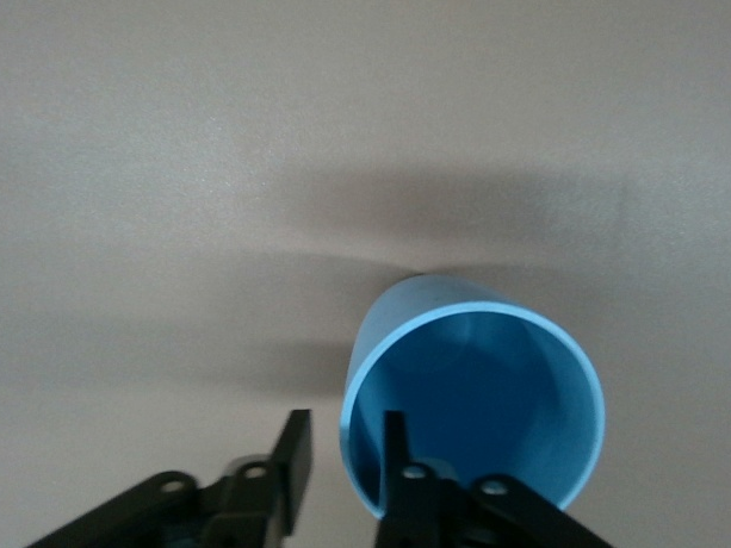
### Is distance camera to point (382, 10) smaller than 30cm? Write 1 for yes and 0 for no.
1

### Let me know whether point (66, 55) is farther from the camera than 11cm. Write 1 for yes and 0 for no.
1

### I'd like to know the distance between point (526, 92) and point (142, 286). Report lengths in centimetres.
roughly 20.3cm

